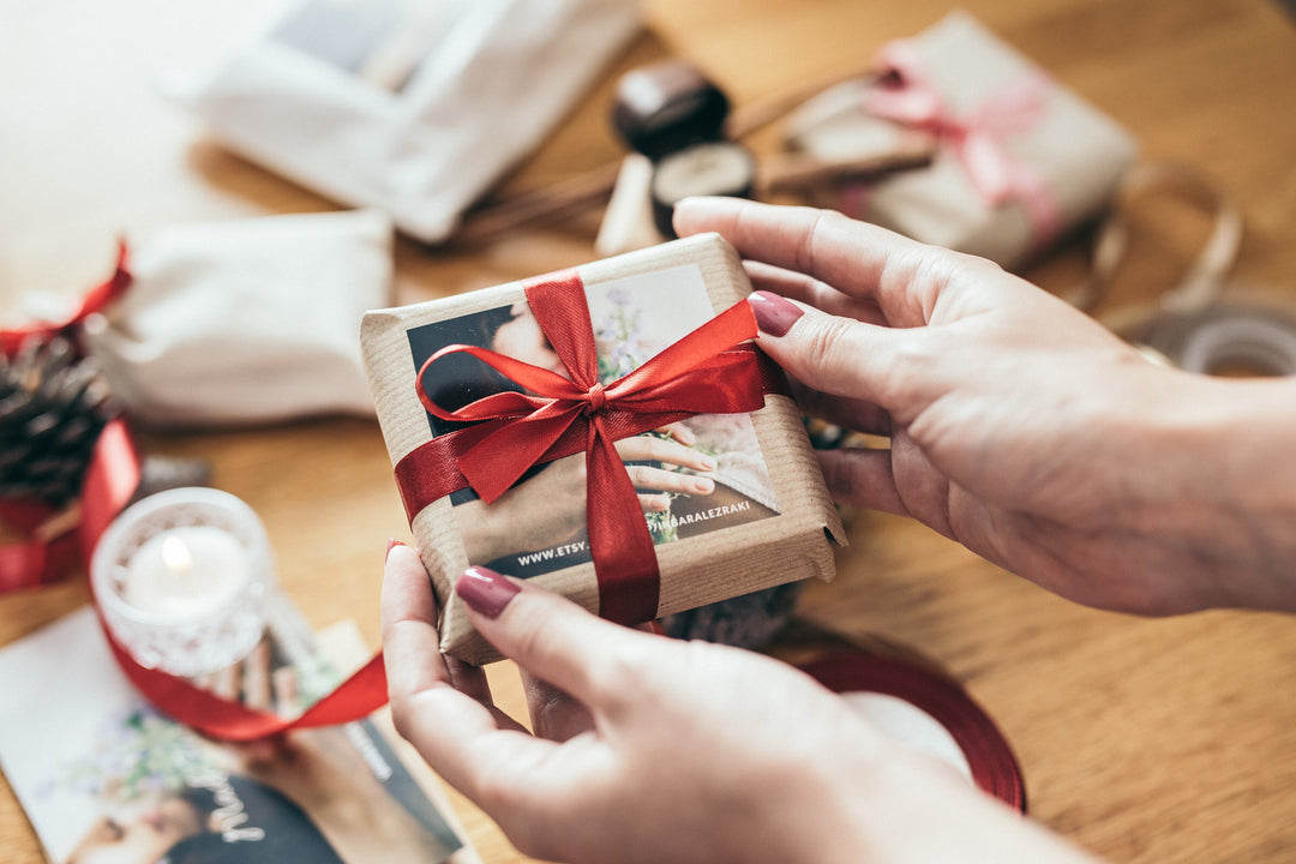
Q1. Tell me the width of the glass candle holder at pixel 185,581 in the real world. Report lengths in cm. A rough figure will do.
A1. 6

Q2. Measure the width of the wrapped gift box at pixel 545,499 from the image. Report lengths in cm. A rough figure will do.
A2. 11

